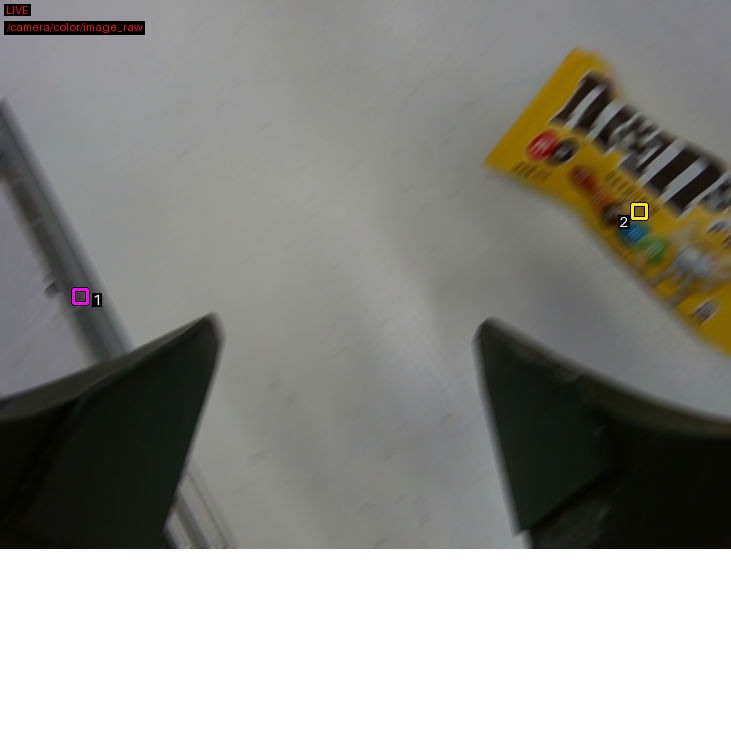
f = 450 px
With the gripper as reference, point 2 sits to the right.
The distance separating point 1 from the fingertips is 0.33 m.
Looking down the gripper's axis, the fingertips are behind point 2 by 0.06 m.
